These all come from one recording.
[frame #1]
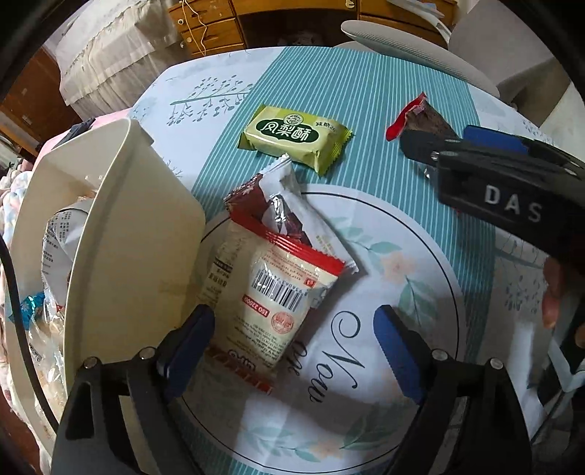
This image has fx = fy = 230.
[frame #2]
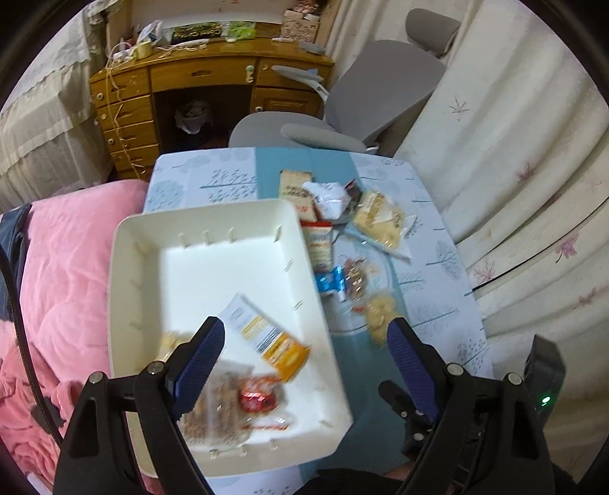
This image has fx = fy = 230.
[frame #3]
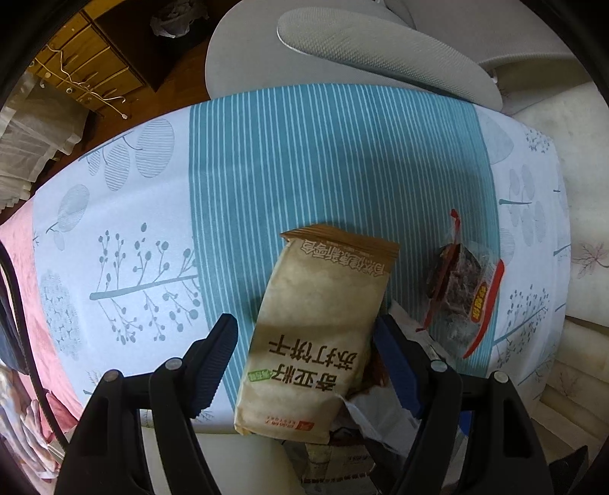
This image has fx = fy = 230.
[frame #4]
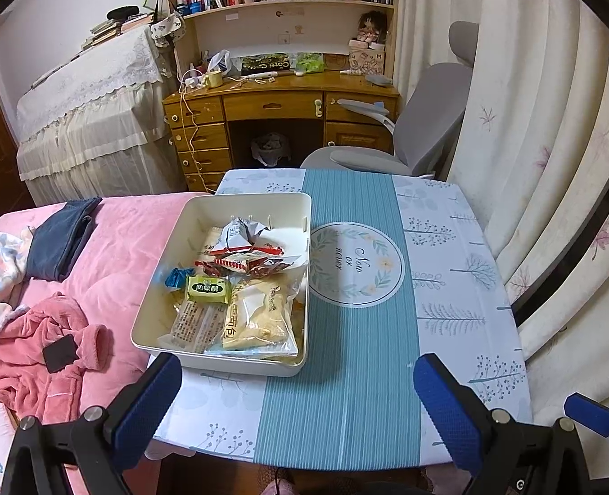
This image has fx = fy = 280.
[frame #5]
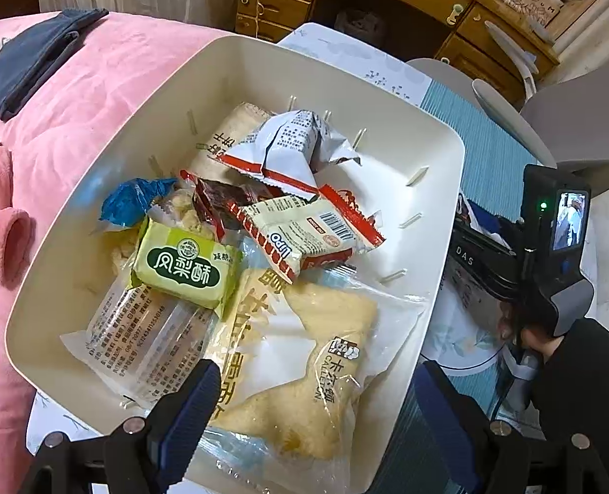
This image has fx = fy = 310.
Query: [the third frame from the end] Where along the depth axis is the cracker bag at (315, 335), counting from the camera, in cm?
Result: about 10.4 centimeters
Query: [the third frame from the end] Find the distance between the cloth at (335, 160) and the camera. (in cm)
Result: about 12.9 centimeters
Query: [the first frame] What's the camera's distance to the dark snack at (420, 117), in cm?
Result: about 11.9 centimeters
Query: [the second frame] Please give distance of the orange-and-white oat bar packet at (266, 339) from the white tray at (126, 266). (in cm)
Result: about 21.0 centimeters
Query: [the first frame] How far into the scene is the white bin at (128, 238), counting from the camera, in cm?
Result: about 7.7 centimeters
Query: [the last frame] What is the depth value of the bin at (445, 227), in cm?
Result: about 20.1 centimeters
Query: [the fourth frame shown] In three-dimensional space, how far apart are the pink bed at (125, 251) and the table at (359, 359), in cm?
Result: about 73.5 centimeters
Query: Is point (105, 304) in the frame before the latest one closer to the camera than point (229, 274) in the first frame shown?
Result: no
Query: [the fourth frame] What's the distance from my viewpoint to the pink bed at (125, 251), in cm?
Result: about 72.1 centimeters
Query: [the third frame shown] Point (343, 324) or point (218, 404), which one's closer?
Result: point (343, 324)
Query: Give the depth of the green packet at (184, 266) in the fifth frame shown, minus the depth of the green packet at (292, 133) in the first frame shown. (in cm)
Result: 3.6 centimeters
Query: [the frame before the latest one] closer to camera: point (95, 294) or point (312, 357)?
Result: point (312, 357)
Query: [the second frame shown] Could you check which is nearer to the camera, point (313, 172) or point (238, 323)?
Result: point (238, 323)
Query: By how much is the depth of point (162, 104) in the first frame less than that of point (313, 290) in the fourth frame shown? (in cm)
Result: 26.1 centimeters
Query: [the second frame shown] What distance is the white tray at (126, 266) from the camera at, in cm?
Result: about 24.2 centimeters
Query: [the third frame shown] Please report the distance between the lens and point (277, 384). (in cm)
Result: about 10.2 centimeters
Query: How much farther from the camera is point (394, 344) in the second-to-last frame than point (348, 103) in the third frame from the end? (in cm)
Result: 26.7 centimeters
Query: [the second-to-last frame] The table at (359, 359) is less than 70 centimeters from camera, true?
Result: yes
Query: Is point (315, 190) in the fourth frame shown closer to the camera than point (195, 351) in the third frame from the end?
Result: no
